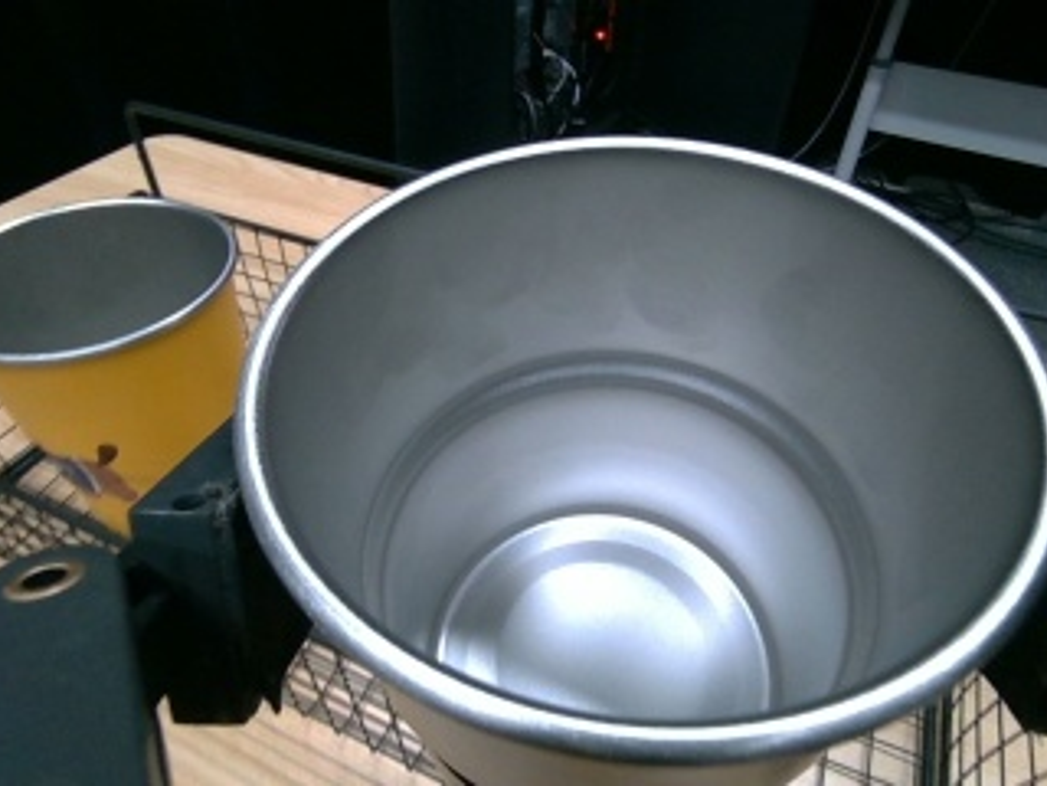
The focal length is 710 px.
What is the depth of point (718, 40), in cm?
147.8
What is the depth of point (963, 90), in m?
1.443
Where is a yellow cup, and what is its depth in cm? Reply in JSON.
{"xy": [83, 309], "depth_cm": 25.2}
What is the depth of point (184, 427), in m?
0.223
